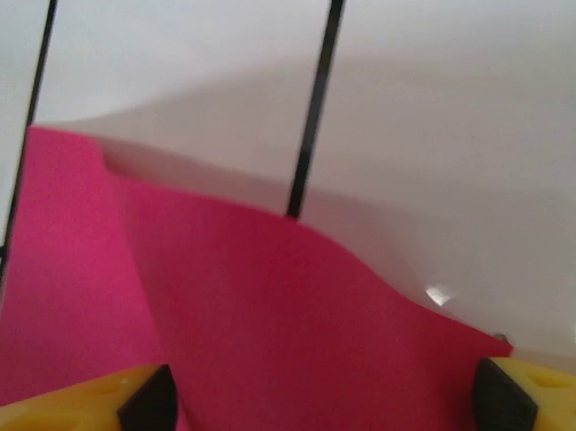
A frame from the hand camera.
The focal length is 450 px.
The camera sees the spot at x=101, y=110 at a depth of 0.140 metres.
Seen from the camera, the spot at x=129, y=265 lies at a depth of 0.132 metres.
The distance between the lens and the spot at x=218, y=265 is 0.114 metres.
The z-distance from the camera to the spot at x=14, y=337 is 0.151 metres.
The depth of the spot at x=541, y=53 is 0.090 metres.
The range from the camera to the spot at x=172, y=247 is 0.119 metres.
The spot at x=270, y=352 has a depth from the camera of 0.109 metres.
